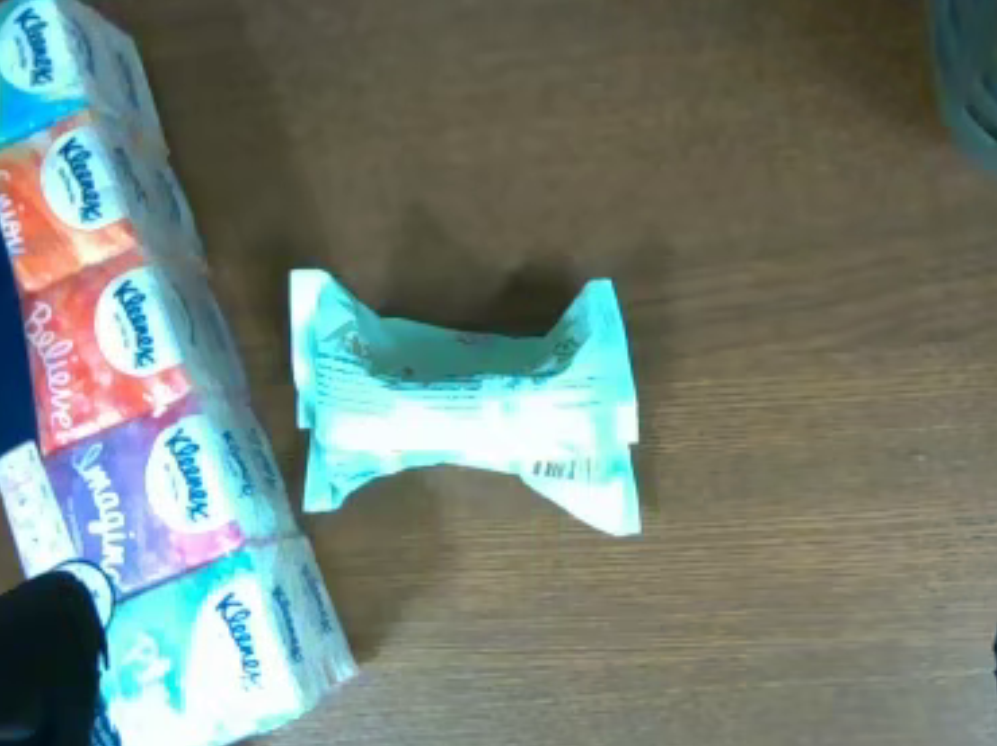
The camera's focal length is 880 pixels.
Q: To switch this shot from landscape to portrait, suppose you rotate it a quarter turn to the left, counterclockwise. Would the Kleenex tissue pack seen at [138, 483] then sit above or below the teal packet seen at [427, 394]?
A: below
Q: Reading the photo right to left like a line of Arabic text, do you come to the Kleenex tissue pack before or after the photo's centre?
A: after
